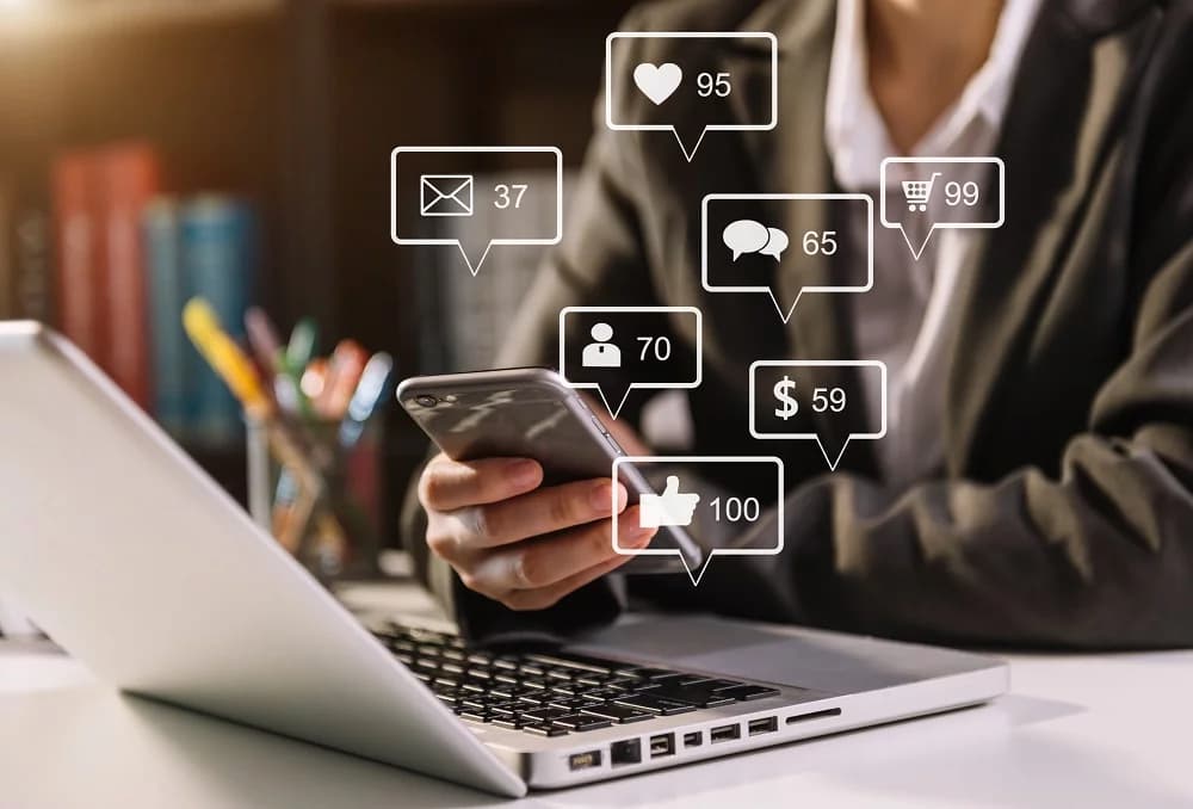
how far away is the smartphone seen at (536, 437) from the pen holder seen at (317, 493)

Roughly 0.38 m

How wide should I open the fingers to get around the pen holder seen at (317, 493)?

Roughly 0.08 m

How big is the smartphone seen at (536, 437) along its longest side?

Roughly 0.13 m

The length of the blue book seen at (228, 298) is what?

Roughly 0.18 m

closest to cam between the blue book seen at (228, 298) and the pen seen at (252, 403)?

The pen

How far away does the pen holder seen at (317, 493) sit from the point where this was shot?

Roughly 1.22 m

